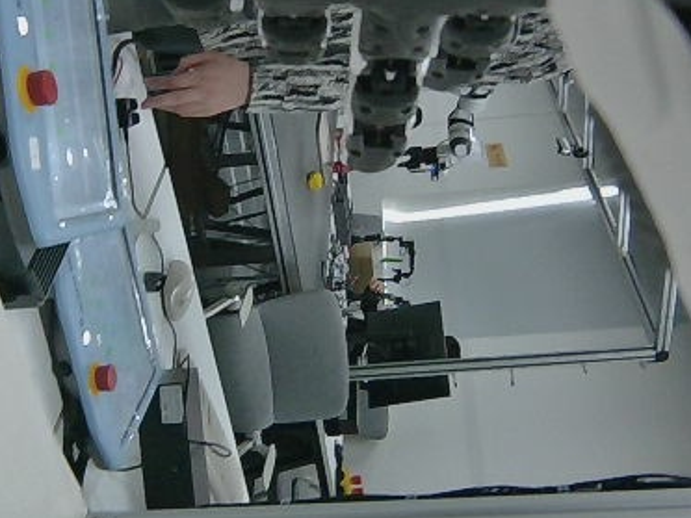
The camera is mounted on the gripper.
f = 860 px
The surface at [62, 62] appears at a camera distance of 74.7 cm.
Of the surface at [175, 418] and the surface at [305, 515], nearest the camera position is the surface at [305, 515].
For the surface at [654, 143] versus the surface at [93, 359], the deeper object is the surface at [93, 359].
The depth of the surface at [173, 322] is 131.2 cm.
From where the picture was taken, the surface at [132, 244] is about 108.1 cm away.
